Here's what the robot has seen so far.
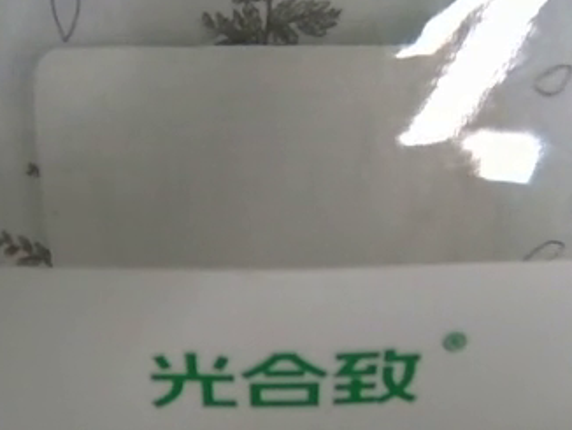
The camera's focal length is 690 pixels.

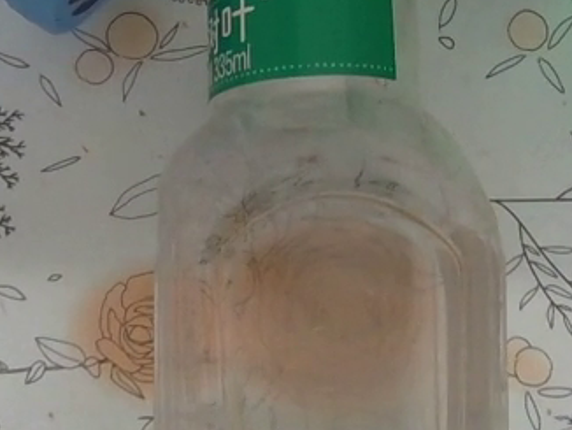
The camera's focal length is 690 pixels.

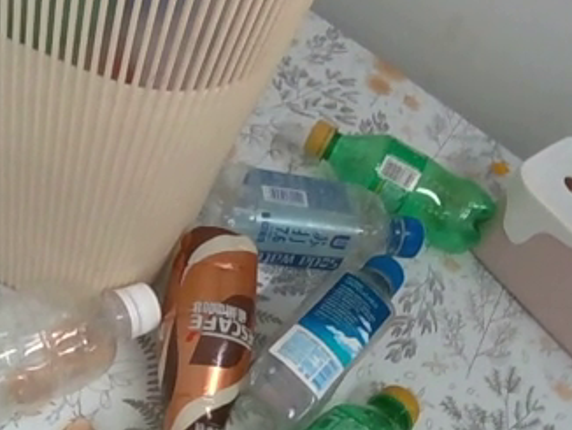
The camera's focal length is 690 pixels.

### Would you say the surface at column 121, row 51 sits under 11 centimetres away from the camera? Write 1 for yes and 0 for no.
0

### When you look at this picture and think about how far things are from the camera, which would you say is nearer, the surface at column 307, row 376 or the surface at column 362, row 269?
The surface at column 307, row 376

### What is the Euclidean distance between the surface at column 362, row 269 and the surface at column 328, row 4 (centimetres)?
52.4 centimetres

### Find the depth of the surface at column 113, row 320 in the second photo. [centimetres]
15.9 centimetres

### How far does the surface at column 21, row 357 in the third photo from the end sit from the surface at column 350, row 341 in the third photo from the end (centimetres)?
2.4 centimetres

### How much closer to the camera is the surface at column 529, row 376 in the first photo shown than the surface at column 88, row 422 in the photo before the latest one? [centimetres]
10.8 centimetres

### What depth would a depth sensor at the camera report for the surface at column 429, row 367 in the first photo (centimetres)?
5.0 centimetres

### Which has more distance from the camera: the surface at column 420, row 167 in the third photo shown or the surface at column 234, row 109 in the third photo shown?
The surface at column 420, row 167 in the third photo shown

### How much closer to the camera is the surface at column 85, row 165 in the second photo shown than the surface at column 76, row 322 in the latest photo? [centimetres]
20.7 centimetres

